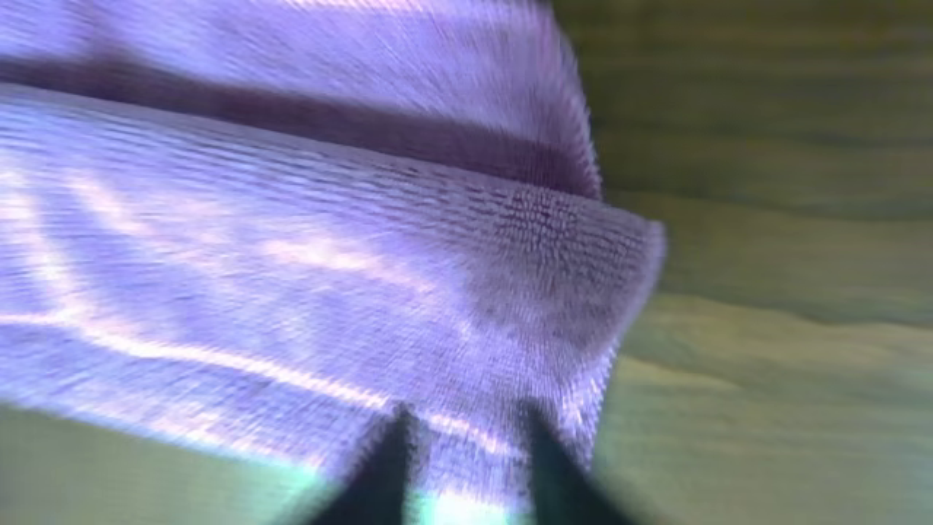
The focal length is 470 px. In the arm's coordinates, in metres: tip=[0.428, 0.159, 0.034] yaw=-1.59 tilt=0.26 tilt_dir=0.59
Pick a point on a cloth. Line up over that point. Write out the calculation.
Cloth: pixel (315, 242)
Going straight down, the gripper lands at: (484, 351)
Offset right in the image ≈ -0.049 m
Offset up in the image ≈ 0.030 m
Image right, in the arm's axes = (cos(yaw), sin(yaw)) = (cos(-1.59), sin(-1.59)) = (-0.019, -1.000)
Image up, in the arm's axes = (-sin(yaw), cos(yaw)) = (1.000, -0.019)
Move = offset right × image right + offset up × image up = -0.049 × (-0.019, -1.000) + 0.030 × (1.000, -0.019) = (0.031, 0.048) m
Target = tip + move = (0.428, 0.159) + (0.031, 0.048) = (0.459, 0.207) m
Distance to move = √(0.031² + 0.048²) = 0.057 m
Lined up to begin with (within 0.02 m)? 0.057 ≥ 0.02, so no
